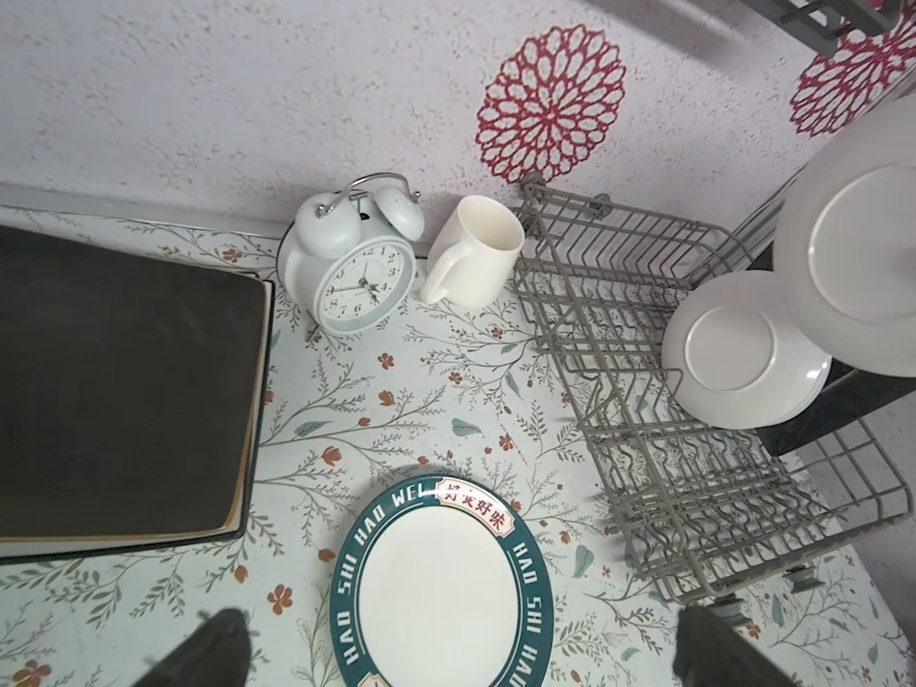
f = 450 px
Q1. What move in the gripper's own frame would carry the fingertips to the white alarm clock?
A1. 10.0 centimetres to the left, 0.6 centimetres up, 27.5 centimetres forward

Q2. how far the round lettered plate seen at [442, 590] from gripper fingers
A2. About 27.2 centimetres

Q3. Robot, is the white mug under 30 centimetres from your finger tips? Yes or no?
A3. No

